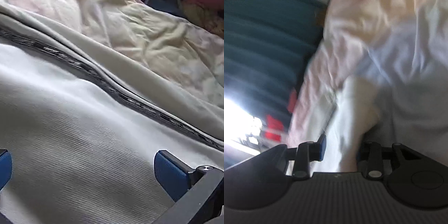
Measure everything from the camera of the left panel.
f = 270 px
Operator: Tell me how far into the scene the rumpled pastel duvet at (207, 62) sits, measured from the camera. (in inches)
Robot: 21in
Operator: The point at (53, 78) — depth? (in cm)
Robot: 25cm
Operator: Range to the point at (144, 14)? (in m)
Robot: 0.55m
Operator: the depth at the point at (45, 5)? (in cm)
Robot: 39cm
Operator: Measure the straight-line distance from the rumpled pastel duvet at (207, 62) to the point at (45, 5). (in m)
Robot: 0.35m
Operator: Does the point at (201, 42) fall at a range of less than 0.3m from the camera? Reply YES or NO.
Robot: NO
